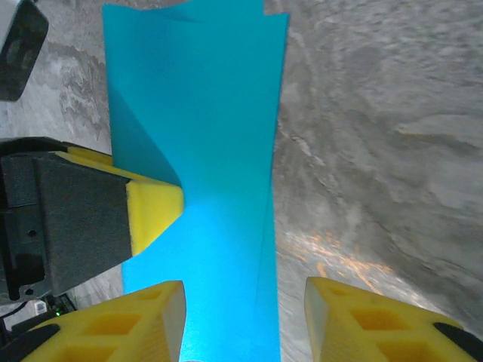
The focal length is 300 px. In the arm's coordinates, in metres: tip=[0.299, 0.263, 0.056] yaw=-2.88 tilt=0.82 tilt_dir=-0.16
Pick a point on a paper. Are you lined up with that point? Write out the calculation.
Paper: pixel (204, 113)
Going straight down, the gripper lands at: (313, 255)
Error right in the picture ≈ -0.057 m
Error up in the picture ≈ 0.062 m
Picture right, in the arm's axes = (cos(yaw), sin(yaw)) = (cos(-2.88), sin(-2.88)) = (-0.966, -0.259)
Picture up, in the arm's axes = (-sin(yaw), cos(yaw)) = (0.259, -0.966)
Move = error right × picture right + error up × picture up = -0.057 × (-0.966, -0.259) + 0.062 × (0.259, -0.966) = (0.071, -0.045) m
New position = tip + move = (0.299, 0.263) + (0.071, -0.045) = (0.370, 0.218) m
Length of the move = √(0.071² + (-0.045)²) = 0.084 m
Lined up (within 0.02 m)? 0.084 ≥ 0.02, so no
